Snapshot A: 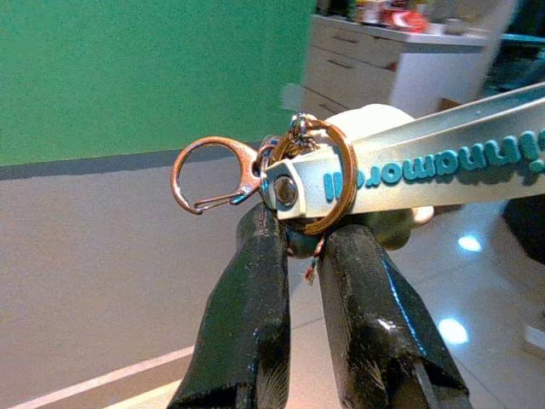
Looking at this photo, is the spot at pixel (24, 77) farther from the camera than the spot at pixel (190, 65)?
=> nope
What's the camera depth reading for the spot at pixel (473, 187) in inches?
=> 2.8 inches
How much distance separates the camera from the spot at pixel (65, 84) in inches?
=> 16.4 inches
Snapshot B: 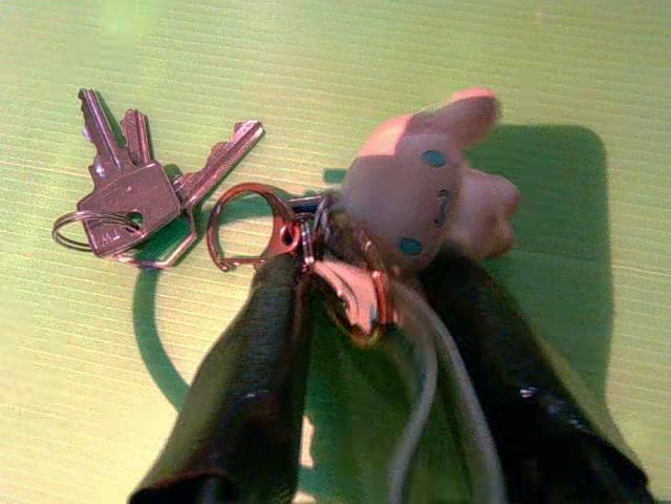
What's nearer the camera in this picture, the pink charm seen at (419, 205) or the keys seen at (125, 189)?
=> the pink charm
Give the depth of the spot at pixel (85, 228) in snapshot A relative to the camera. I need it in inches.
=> 21.1 inches
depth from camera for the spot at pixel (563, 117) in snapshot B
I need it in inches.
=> 4.6 inches
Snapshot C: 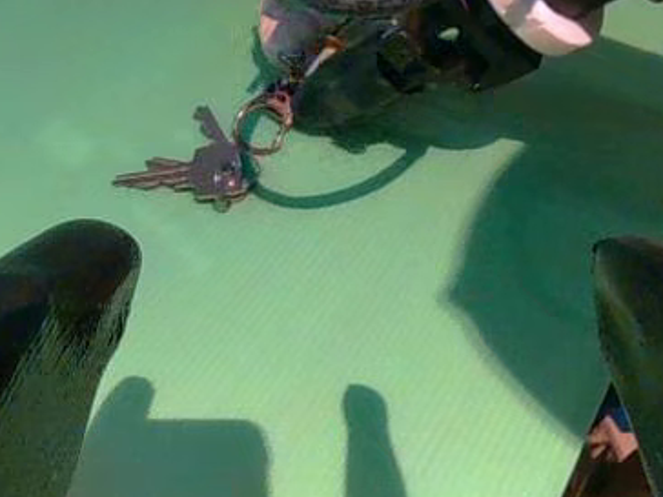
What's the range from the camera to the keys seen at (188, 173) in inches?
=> 10.1 inches
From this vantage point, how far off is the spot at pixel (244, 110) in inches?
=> 10.7 inches
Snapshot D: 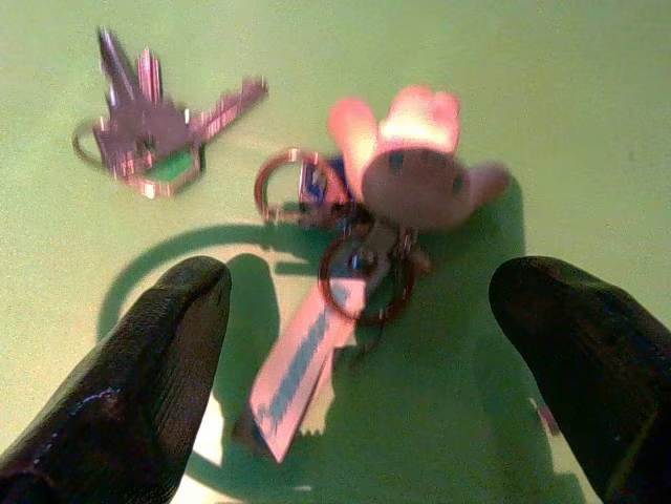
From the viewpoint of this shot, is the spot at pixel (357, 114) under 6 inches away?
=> yep
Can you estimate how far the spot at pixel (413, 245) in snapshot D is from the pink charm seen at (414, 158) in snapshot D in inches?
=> 0.9 inches
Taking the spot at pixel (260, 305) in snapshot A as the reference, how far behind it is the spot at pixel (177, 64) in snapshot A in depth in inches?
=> 15.6 inches
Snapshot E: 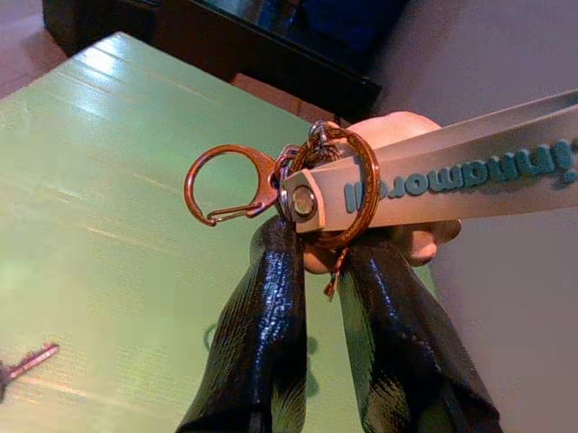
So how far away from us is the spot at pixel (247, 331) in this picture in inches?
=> 2.4 inches
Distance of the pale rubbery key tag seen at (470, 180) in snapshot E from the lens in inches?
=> 2.7 inches
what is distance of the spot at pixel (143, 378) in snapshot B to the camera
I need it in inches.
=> 4.2 inches
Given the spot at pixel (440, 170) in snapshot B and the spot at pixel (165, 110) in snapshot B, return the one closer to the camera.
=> the spot at pixel (440, 170) in snapshot B
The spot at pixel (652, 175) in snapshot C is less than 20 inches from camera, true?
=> yep
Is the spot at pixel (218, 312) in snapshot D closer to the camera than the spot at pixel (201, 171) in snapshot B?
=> yep
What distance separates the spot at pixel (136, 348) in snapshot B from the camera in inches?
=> 4.3 inches
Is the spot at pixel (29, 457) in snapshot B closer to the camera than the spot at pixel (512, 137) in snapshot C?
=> yep
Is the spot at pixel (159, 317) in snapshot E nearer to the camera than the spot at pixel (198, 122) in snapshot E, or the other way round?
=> the spot at pixel (159, 317) in snapshot E
